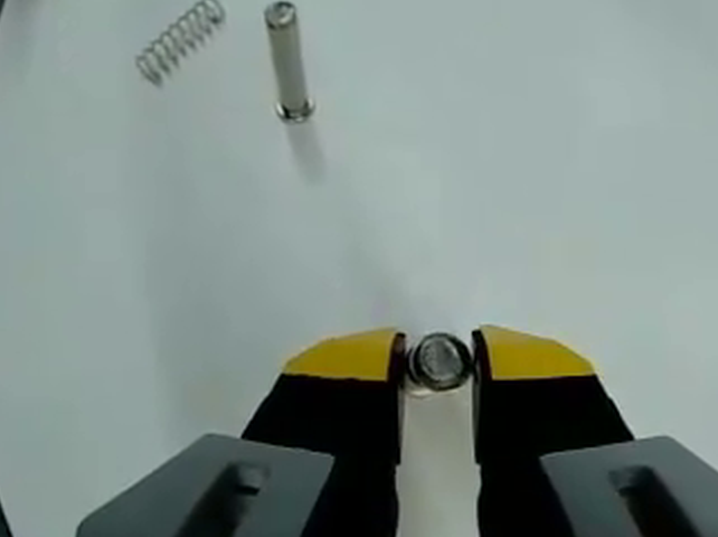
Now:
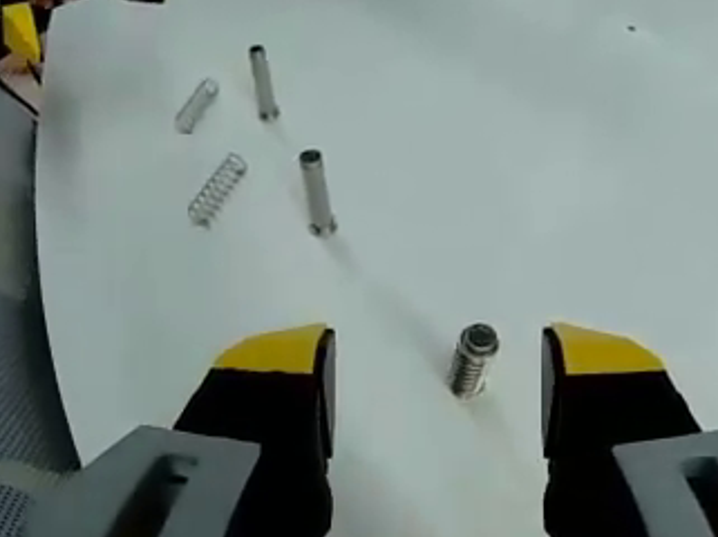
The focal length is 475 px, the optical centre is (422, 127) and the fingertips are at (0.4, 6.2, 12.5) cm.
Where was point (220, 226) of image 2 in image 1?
[173, 84]
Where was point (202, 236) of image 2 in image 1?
[149, 94]
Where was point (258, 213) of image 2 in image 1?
[223, 75]
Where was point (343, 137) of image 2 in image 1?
out of view
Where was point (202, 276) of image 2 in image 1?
[133, 146]
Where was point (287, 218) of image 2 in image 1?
[255, 87]
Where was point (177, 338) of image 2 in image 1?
[86, 223]
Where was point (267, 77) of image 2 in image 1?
out of view
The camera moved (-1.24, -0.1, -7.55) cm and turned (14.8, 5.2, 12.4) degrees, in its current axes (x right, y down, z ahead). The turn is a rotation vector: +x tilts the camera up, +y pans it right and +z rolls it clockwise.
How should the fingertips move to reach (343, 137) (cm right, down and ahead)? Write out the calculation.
Match in image 1: out of view, so can't triangulate
Depth by eye ≈ 33.5 cm
Right of the camera ≈ -5.7 cm
Down from the camera ≈ 0.8 cm
Offset = (right, down, depth) − fingertips = (-5.7, 0.8, 33.5) − (0.4, 6.2, 12.5) = (-6.1, -5.4, 21.0) cm
Between the fingers? no
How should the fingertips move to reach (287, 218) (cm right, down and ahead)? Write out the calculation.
Match in image 1: (255, 87)
Lens distortion: small
Corrected for the turn = (255, 87) rotated by (-14.8, -5.2, -12.4) degrees = (209, 255)
Disparity in x = 209 − 287 = -78 px
Pixels from centre = 209 − 422 = -213 px
Depth = (focal length × move right − pixels from centre × move ahead) ÷ disparity = (475 × (-1.24) − (-213) × (-7.55)) ÷ (-78) = (-589 − 1608.15) ÷ (-78) = -2197.15 ÷ (-78) = 28.2 cm
Right of the camera ≈ -8.4 cm
Down from the camera ≈ 5.6 cm
Offset = (right, down, depth) − fingertips = (-8.4, 5.6, 28.2) − (0.4, 6.2, 12.5) = (-8.8, -0.6, 15.7) cm
Between the fingers? no
